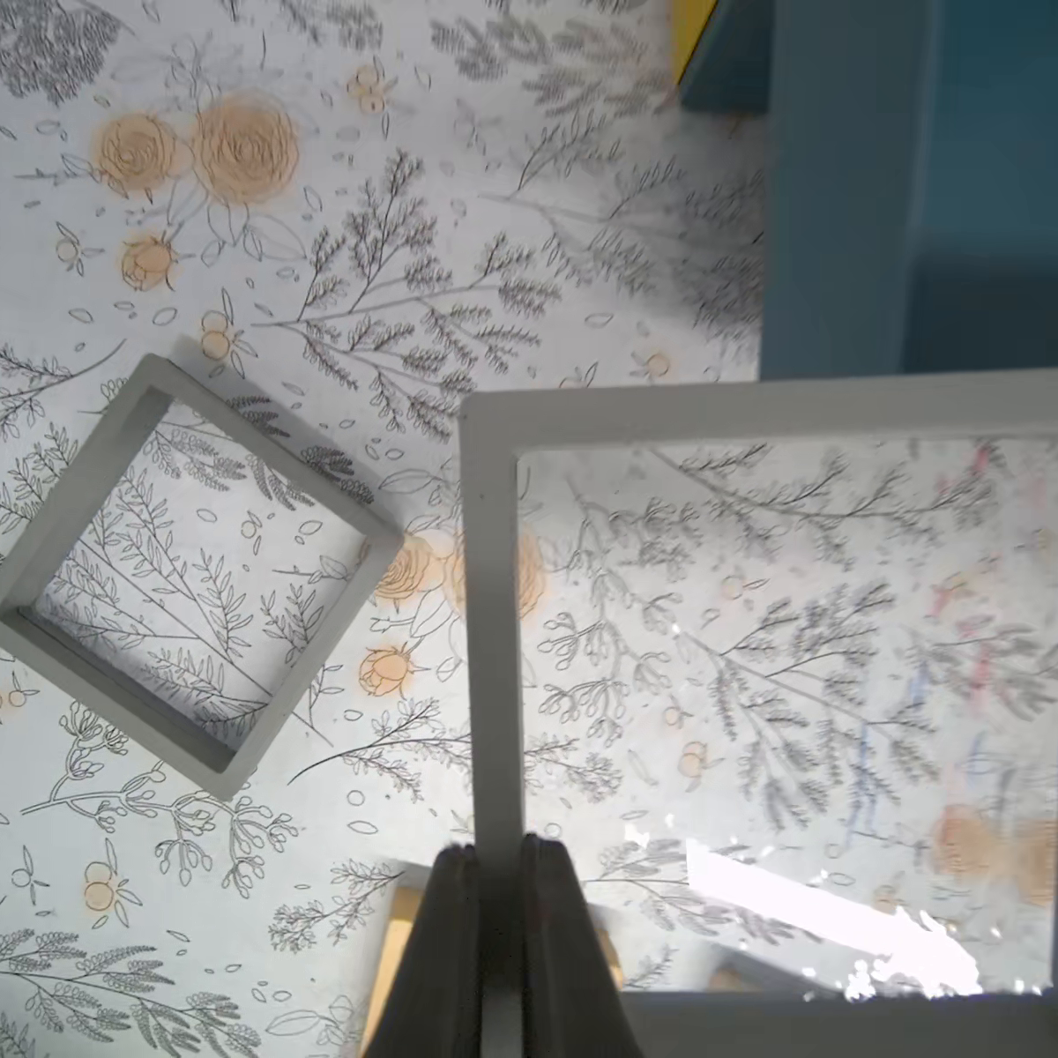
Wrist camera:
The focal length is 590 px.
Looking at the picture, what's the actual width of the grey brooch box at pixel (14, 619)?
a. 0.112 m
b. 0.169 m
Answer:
a
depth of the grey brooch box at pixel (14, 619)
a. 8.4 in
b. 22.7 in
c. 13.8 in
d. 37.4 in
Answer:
a
